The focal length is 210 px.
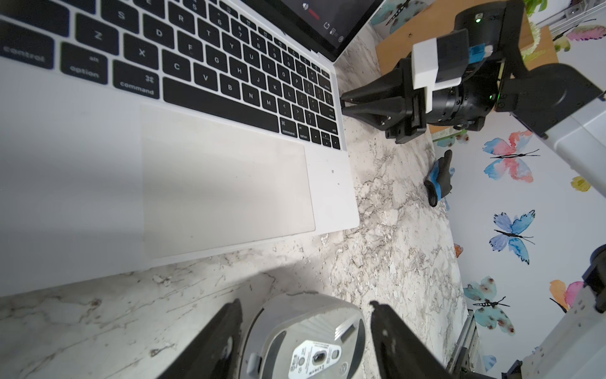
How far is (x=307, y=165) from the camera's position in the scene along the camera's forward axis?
225 mm

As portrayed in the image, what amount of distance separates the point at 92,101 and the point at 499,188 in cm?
88.9

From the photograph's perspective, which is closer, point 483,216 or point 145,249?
point 145,249

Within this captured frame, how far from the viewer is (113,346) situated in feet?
0.345

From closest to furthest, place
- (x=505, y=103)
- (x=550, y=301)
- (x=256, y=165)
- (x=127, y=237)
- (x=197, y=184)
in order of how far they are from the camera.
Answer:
(x=127, y=237), (x=197, y=184), (x=256, y=165), (x=505, y=103), (x=550, y=301)

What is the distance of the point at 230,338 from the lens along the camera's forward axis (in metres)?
0.084

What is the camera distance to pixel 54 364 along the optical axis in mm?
92

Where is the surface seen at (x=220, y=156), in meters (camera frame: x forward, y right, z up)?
(0.158, -0.063, 0.026)

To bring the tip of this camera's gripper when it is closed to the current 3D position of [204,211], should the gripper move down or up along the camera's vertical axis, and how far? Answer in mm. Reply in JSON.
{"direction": "up", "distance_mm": 39}

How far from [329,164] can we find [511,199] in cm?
69.7

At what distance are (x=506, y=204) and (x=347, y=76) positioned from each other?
643 millimetres

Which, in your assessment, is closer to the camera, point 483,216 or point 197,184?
point 197,184

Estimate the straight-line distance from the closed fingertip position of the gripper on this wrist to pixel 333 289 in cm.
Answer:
14.4

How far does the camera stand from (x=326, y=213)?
8.99 inches

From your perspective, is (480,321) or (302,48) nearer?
(302,48)

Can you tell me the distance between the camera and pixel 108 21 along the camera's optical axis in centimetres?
12.3

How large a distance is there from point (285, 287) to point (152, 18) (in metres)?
0.207

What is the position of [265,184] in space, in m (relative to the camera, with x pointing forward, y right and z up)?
(0.182, -0.034, 0.007)

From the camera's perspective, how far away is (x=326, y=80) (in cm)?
28.3

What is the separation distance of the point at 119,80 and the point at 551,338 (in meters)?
0.580

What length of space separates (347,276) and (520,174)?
70.2cm

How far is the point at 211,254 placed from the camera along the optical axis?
0.143 metres

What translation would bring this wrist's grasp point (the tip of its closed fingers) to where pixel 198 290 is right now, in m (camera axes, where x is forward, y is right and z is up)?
(0.041, -0.069, -0.008)

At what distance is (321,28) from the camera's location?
10.02 inches

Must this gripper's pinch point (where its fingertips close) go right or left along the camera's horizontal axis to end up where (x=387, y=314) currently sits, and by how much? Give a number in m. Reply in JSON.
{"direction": "right", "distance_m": 0.032}

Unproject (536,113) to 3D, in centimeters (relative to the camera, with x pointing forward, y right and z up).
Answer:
(24.0, 26.1, 8.5)

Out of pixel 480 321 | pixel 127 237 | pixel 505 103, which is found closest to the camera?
pixel 127 237
